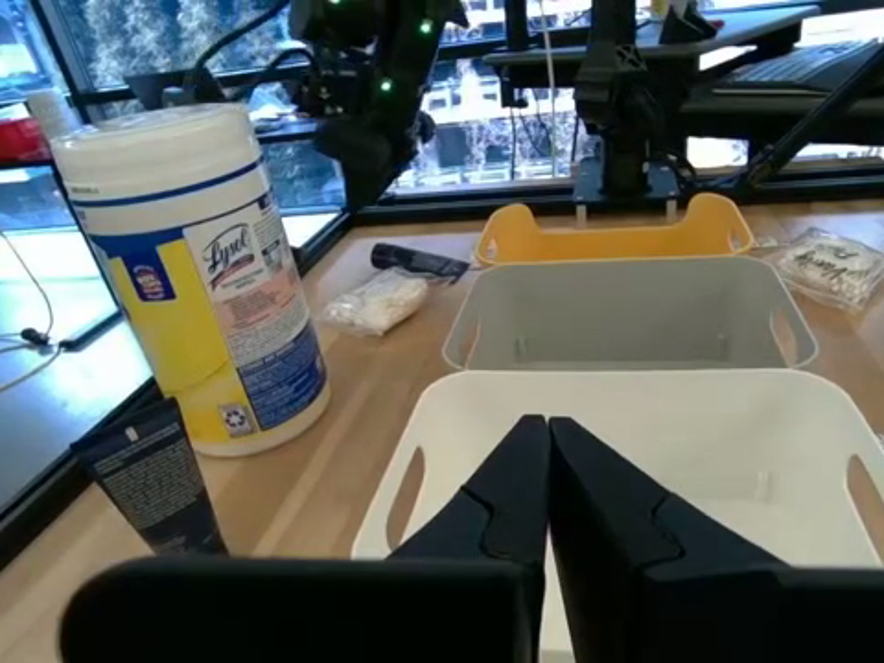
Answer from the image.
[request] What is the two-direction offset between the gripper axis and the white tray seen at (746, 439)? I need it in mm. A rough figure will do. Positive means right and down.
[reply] (115, 90)
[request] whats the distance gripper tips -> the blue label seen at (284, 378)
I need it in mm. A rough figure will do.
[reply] 319
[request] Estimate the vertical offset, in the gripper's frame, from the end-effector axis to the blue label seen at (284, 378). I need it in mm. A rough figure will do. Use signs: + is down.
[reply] 104
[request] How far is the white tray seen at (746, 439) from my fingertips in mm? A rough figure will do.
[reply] 216
